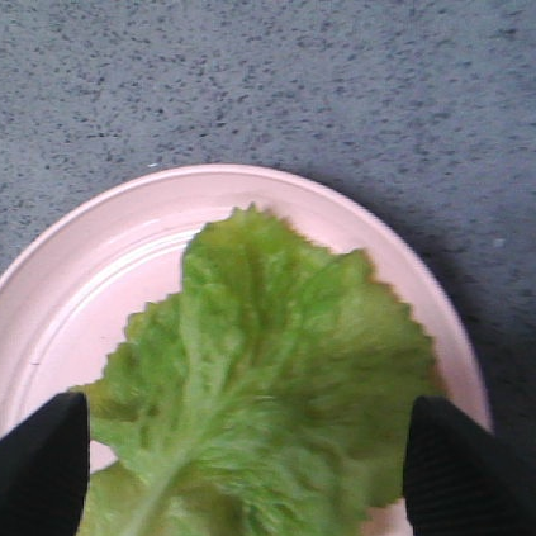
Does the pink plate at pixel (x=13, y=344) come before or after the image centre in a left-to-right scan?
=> before
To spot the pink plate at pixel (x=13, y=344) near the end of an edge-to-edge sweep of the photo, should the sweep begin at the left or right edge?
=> right
